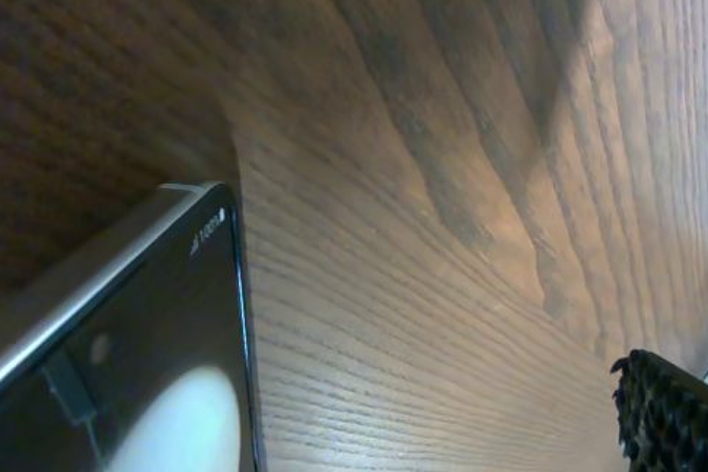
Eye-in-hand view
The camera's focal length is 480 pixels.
In this image, the phone at (107, 389) sits on the gripper's left.
